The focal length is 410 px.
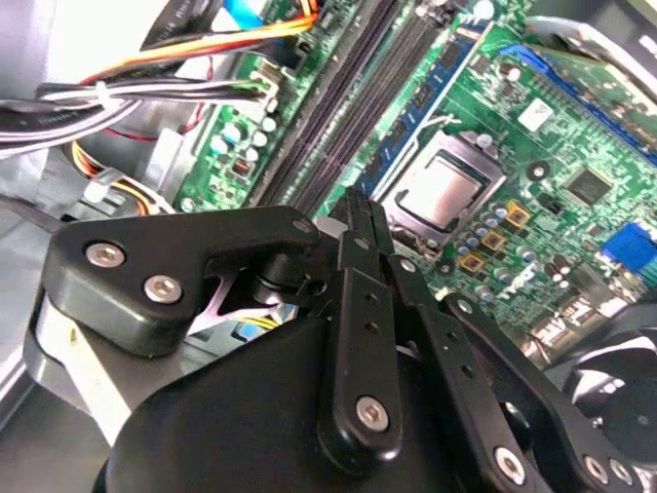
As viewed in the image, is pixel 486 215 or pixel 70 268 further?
pixel 486 215

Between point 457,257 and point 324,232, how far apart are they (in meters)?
0.134

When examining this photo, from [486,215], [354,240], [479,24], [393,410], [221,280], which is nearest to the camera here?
[393,410]

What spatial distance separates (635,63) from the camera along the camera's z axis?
11.9 centimetres

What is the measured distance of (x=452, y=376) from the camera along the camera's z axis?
3.26 inches

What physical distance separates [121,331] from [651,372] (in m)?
0.225

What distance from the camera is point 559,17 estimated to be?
0.130 metres

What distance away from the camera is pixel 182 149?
0.218 m

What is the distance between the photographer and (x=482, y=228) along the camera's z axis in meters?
0.226

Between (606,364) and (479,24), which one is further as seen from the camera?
(606,364)

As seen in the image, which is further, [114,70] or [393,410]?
[114,70]

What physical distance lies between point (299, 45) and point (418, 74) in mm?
57

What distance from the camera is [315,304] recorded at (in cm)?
11.0

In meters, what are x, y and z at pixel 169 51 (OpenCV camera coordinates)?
(-0.053, -0.064, 0.136)

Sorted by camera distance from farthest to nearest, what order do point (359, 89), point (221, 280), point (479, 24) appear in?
point (359, 89) → point (479, 24) → point (221, 280)

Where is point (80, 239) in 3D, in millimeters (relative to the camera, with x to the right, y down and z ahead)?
(-46, -1, 75)

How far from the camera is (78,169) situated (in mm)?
185

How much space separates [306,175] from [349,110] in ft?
0.131

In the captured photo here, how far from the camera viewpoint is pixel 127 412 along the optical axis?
0.065 metres

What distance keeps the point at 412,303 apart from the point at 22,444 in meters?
0.204

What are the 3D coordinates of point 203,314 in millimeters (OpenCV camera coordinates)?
(-30, 17, 97)

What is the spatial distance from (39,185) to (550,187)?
0.250 meters

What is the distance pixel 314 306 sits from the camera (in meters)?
0.110
